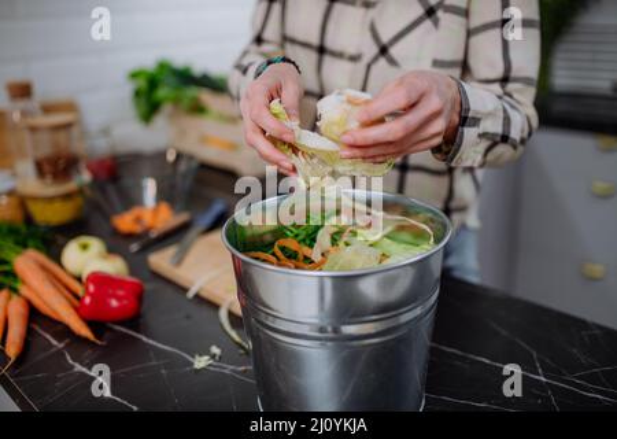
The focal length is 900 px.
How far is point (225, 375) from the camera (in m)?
0.962
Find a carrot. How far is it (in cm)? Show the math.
Pixel: (51, 295)
Edge pixels: (17, 257), (95, 342)
Apparent size = sqrt((95 - 17)^2 + (342 - 257)^2) = 115 px
Physical size ≈ 13.7 cm
Depth = focal length * physical size / apparent size = 900 * 13.7 / 115 = 107.2 cm
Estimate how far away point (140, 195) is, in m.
1.367
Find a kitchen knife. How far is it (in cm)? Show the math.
Pixel: (199, 228)
Edge pixels: (170, 262), (222, 200)
Apparent size = sqrt((222 - 170)^2 + (262 - 200)^2) = 81 px
Physical size ≈ 11.4 cm
Depth = focal length * physical size / apparent size = 900 * 11.4 / 81 = 126.7 cm
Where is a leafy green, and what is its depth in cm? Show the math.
Pixel: (321, 152)
Edge pixels: (270, 111), (379, 176)
Apparent size = sqrt((379 - 270)^2 + (176 - 111)^2) = 127 px
Physical size ≈ 12.8 cm
Depth = focal length * physical size / apparent size = 900 * 12.8 / 127 = 90.7 cm
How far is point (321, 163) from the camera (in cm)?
92.0
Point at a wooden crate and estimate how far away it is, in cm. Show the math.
Pixel: (215, 137)
Edge pixels: (172, 110), (265, 173)
Apparent size = sqrt((265 - 172)^2 + (173 - 110)^2) = 112 px
Physical size ≈ 19.5 cm
Depth = focal length * physical size / apparent size = 900 * 19.5 / 112 = 156.7 cm
